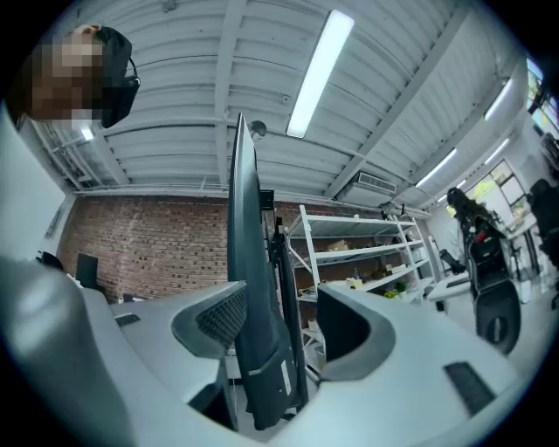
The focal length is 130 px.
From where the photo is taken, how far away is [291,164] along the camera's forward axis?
1988 millimetres

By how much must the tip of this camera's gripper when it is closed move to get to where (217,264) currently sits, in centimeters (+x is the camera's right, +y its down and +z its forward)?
(-78.2, 50.8, 139.8)

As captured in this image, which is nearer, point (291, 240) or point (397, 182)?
point (291, 240)

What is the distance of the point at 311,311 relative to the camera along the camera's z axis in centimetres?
148.7

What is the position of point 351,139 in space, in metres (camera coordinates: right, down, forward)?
(1.046, -1.188, 1.597)

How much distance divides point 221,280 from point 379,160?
314.9cm

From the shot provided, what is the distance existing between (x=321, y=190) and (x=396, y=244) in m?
1.685

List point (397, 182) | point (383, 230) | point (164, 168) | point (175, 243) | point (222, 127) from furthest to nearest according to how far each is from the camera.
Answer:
point (397, 182), point (383, 230), point (164, 168), point (175, 243), point (222, 127)

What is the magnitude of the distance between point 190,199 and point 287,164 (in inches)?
63.98

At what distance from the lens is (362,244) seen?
7.298 ft

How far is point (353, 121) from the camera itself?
1354 mm

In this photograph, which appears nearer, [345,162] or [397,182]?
[345,162]

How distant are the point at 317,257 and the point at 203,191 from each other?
1.759 meters

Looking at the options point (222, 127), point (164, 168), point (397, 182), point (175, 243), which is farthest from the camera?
point (397, 182)

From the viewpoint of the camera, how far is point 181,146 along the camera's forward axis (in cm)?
142.0

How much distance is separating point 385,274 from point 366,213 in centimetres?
164.4

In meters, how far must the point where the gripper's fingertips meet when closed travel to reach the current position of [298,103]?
1.357

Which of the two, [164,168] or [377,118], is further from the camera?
[164,168]

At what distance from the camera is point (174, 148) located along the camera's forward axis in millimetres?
1418

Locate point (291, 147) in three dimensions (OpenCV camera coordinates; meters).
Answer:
(0.160, -1.040, 1.713)

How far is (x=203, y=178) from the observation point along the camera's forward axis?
2.010 metres

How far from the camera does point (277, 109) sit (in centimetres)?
123.3

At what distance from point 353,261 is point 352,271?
0.607 feet

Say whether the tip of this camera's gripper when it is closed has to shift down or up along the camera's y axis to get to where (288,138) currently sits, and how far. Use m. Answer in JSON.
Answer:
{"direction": "up", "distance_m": 1.157}

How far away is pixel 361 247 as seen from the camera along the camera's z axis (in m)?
2.182

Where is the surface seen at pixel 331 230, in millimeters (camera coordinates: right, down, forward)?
(757, 156, 1848)

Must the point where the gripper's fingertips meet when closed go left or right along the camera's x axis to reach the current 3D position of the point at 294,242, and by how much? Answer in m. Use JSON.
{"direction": "right", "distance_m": 0.226}
